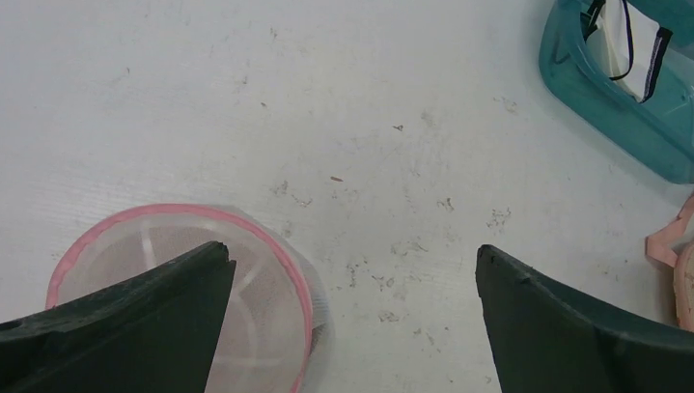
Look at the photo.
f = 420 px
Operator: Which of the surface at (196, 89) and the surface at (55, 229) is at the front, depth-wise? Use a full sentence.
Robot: Measured from the camera, the closer of the surface at (196, 89) and the surface at (55, 229) is the surface at (55, 229).
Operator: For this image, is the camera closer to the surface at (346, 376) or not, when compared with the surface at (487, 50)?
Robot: yep
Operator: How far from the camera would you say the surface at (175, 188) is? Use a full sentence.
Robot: The surface at (175, 188) has a depth from the camera of 36 centimeters.
